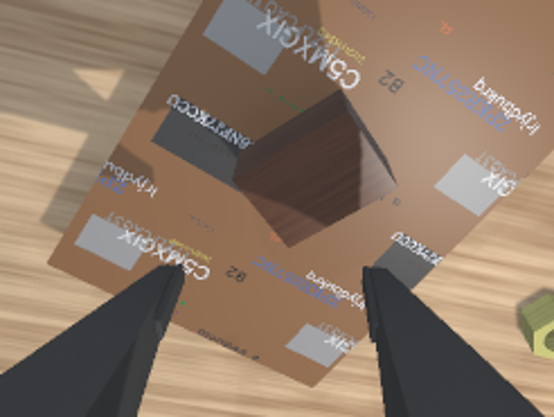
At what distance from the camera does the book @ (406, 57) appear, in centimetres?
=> Estimated at 13.9 cm.
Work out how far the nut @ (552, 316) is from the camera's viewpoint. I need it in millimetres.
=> 208 mm or so.
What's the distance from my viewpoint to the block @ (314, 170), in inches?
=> Roughly 5.5 in.
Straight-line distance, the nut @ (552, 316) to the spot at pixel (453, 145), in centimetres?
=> Just about 10.8 cm.
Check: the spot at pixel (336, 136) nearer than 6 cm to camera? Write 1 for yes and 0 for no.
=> 0
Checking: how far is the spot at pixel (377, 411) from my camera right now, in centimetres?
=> I'd say 26.5 cm.
